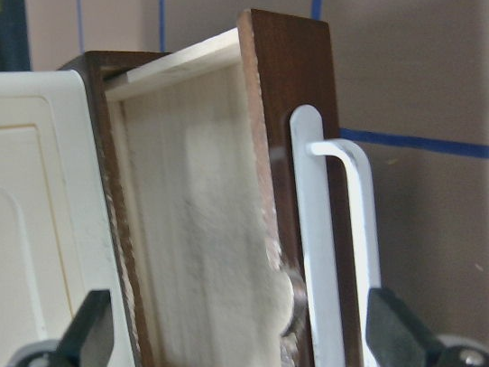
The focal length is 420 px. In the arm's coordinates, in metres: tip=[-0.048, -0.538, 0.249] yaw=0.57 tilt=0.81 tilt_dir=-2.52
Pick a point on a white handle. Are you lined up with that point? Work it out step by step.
White handle: at (311, 148)
Where the gripper would land if it went straight down: (364, 234)
Error right in the image ≈ -0.030 m
Error up in the image ≈ 0.043 m
Image right, in the arm's axes = (cos(yaw), sin(yaw)) = (cos(0.57), sin(0.57)) = (0.842, 0.540)
Image up, in the arm's axes = (-sin(yaw), cos(yaw)) = (-0.540, 0.842)
Move = error right * image right + error up * image up = -0.030 * (0.842, 0.540) + 0.043 * (-0.540, 0.842) = (-0.048, 0.020) m
Target = tip + move = (-0.048, -0.538) + (-0.048, 0.020) = (-0.096, -0.518) m
Distance to move = sqrt((-0.048)^2 + 0.020^2) = 0.052 m
Lined up (within 0.02 m)? 0.052 >= 0.02, so no
